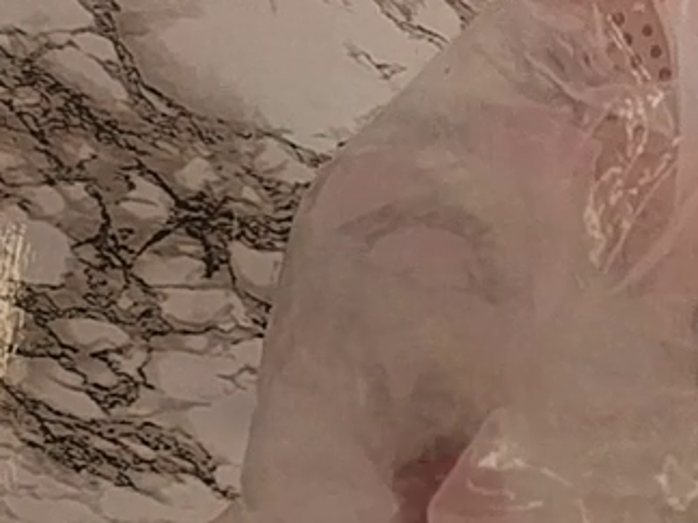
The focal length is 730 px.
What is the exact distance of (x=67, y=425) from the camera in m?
0.21

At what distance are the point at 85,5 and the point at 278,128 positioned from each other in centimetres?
9.3

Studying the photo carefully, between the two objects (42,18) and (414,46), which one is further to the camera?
(414,46)

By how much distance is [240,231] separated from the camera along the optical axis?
0.27 m

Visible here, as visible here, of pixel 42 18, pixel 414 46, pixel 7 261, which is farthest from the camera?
pixel 414 46

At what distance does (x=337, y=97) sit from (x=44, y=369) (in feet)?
0.57

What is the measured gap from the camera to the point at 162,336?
0.24m

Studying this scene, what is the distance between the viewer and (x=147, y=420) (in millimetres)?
226

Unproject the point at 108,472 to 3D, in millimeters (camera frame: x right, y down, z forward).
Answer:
(-76, 63, 212)

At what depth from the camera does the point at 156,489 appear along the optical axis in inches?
8.67

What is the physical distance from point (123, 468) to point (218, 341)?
0.06 m

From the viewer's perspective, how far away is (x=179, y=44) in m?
0.27

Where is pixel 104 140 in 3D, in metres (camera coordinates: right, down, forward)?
(-0.085, -0.043, 0.243)

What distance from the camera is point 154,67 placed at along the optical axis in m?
0.26

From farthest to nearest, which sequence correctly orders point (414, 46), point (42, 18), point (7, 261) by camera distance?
1. point (414, 46)
2. point (42, 18)
3. point (7, 261)

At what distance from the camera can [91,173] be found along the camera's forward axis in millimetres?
237

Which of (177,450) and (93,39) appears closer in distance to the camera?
(177,450)

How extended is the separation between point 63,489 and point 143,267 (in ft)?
0.25

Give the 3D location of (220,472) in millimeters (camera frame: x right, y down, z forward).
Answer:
(-44, 70, 236)

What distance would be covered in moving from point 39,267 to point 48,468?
62 millimetres

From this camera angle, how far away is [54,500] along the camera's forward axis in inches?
7.82

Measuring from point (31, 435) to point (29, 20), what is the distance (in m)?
0.14
